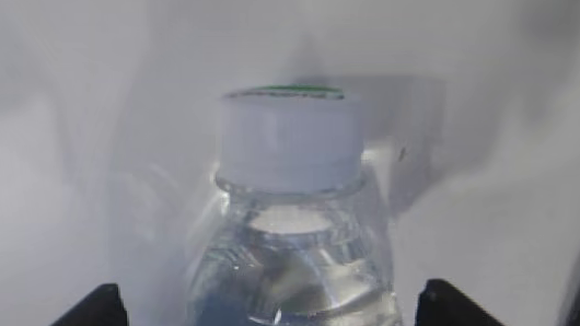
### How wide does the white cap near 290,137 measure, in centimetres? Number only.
3.9

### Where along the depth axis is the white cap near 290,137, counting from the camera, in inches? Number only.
5.7

